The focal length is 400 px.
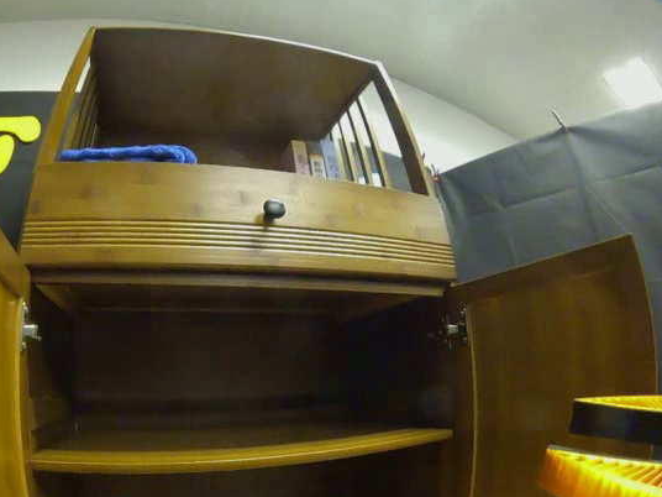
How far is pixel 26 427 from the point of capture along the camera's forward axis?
0.858ft

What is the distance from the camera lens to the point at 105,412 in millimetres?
585

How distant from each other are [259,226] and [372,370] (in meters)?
0.398

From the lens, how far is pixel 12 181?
69.9cm

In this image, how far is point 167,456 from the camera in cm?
34.0

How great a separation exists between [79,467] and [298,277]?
346mm

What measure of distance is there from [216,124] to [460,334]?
752 mm

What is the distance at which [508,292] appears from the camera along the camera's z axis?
45.7 centimetres

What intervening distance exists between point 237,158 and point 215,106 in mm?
156

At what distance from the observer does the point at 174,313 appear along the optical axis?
700mm

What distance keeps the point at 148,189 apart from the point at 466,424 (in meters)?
0.520

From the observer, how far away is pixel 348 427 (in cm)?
57.2

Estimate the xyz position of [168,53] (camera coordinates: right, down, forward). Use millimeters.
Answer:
(-279, -462, 660)

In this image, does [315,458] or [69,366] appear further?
[69,366]

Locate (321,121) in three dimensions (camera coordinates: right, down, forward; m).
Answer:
(-0.006, -0.358, 0.946)

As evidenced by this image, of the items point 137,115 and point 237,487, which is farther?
point 137,115

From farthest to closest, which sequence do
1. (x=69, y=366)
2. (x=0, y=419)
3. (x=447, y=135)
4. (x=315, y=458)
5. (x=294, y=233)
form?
(x=447, y=135) > (x=69, y=366) > (x=294, y=233) > (x=315, y=458) > (x=0, y=419)

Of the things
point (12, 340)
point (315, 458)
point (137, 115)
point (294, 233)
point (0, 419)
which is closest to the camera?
point (0, 419)

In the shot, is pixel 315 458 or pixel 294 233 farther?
pixel 294 233

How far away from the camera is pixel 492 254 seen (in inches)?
48.38

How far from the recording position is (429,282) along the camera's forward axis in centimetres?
53.7

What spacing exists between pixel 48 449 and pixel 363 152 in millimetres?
829

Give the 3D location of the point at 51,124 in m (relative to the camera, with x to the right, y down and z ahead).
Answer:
(-0.359, -0.221, 0.424)
